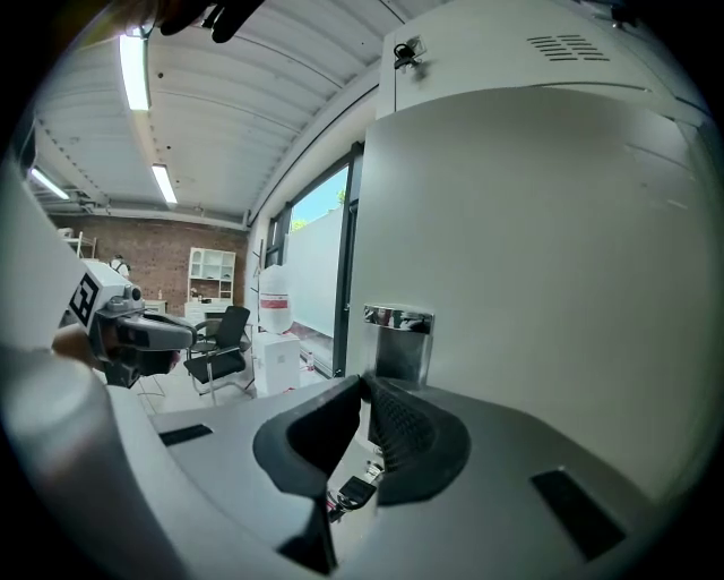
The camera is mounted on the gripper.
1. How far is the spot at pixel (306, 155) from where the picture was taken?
The depth of the spot at pixel (306, 155) is 1.49 m.
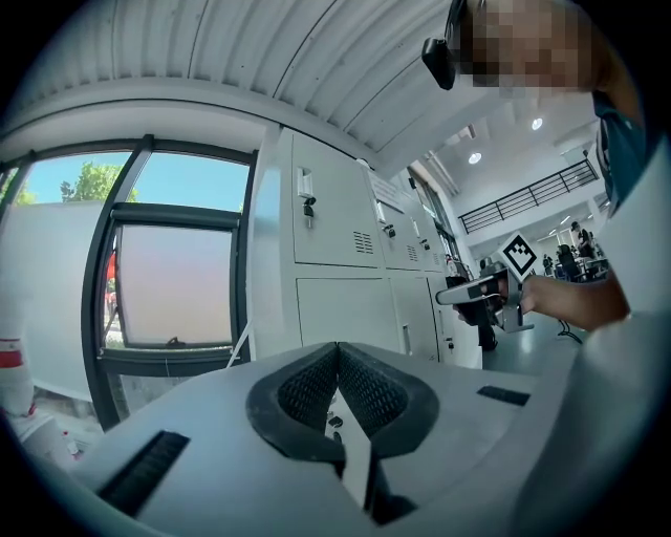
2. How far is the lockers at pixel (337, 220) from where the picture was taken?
The depth of the lockers at pixel (337, 220) is 0.41 m.
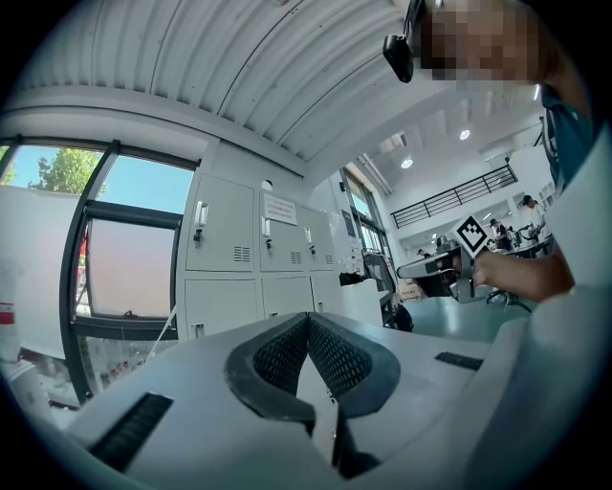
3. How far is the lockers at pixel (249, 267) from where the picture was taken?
The depth of the lockers at pixel (249, 267) is 0.58 m.
